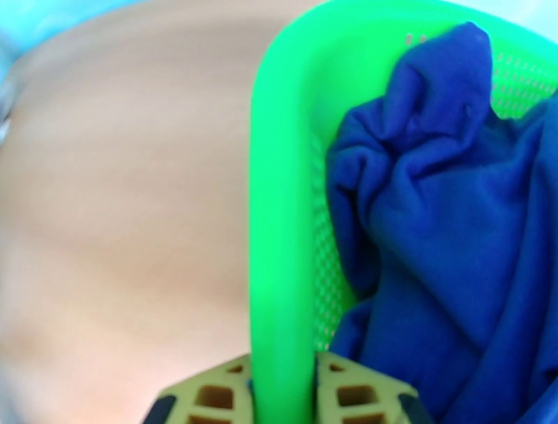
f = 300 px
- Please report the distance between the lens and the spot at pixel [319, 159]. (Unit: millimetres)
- ~130 millimetres
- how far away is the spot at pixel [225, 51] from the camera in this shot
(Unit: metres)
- ~0.217 metres
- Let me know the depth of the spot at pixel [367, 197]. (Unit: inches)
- ~5.4 inches
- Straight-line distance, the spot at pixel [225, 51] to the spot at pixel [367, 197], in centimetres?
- ~18.0 centimetres
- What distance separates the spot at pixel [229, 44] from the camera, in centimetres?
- ~21.8 centimetres
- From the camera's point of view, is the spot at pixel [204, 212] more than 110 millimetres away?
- yep
